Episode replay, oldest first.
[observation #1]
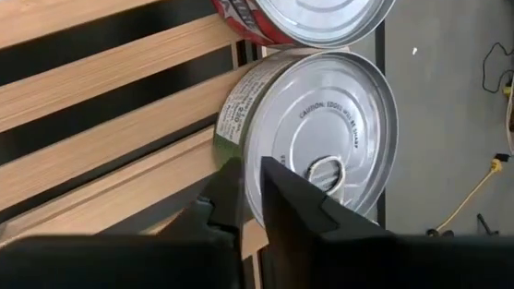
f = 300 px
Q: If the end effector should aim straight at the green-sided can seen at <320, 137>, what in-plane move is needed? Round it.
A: Right 0.03 m; up 0.00 m
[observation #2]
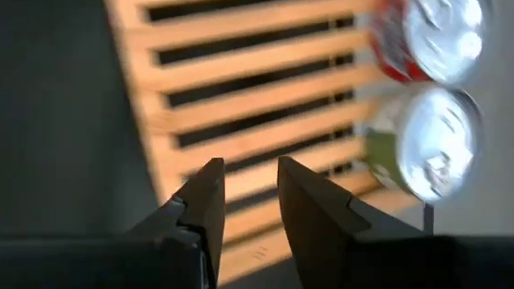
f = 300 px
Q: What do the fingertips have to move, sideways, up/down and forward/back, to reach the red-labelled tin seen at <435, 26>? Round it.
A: Right 0.14 m; up 0.05 m; forward 0.12 m
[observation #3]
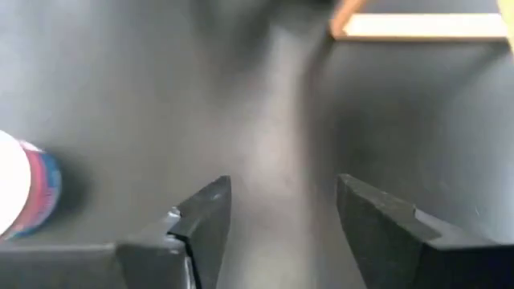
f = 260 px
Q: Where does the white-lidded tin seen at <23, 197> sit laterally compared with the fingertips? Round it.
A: Left 0.16 m
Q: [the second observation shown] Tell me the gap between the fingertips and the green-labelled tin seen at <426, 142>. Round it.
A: 0.18 m
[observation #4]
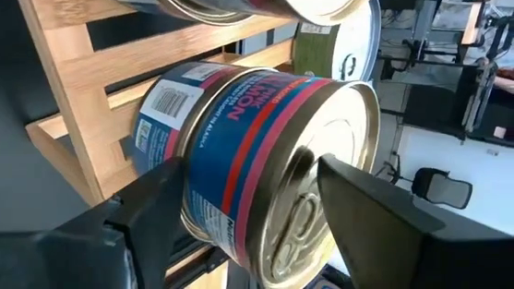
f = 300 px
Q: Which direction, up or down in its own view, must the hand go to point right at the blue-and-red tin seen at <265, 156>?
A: Up
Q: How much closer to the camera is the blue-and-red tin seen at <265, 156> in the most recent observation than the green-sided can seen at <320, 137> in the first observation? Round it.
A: 0.04 m
